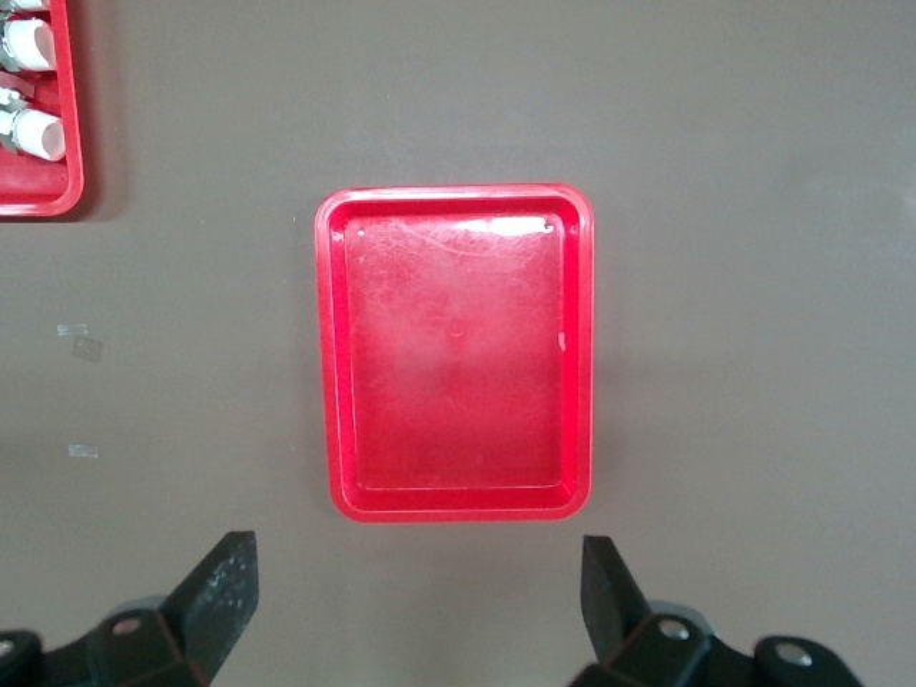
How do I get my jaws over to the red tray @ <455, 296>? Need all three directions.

0.3 inches to the right / 2.5 inches up / 16.2 inches forward

